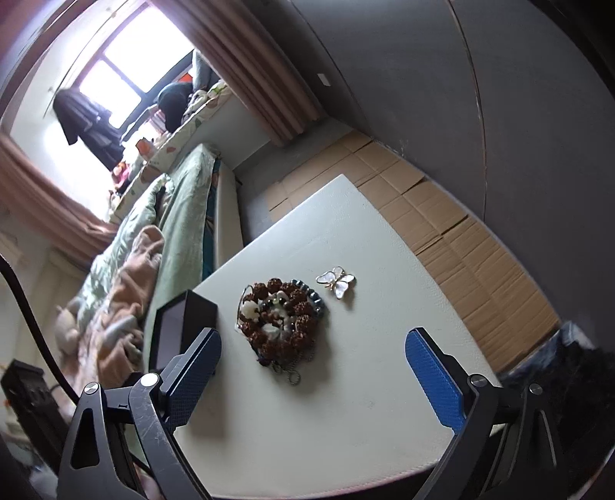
Estimate depth: point (313, 88).
Answer: around 127.7 cm
Of point (130, 132) and the white butterfly brooch at (336, 283), which lies nearer to the camera?
Answer: the white butterfly brooch at (336, 283)
Kindly provide the distance between the white butterfly brooch at (336, 283) and point (436, 377).
Answer: around 17.3 cm
the depth at point (159, 327)?
Answer: around 32.6 cm
How far back from the lens is point (377, 242)?
Answer: around 24.3 cm
